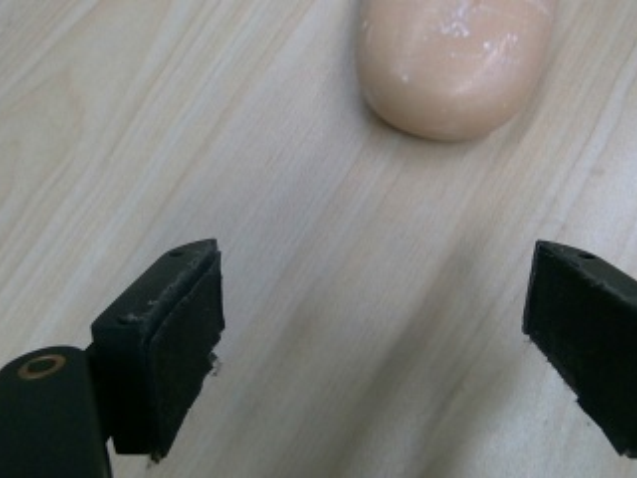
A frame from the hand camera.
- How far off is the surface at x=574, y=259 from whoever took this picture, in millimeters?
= 81
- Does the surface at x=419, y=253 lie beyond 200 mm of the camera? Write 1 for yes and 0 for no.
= 0
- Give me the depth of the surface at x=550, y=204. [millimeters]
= 131
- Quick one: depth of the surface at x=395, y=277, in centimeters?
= 13.2
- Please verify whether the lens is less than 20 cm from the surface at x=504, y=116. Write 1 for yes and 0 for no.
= 1
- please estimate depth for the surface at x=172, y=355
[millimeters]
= 72
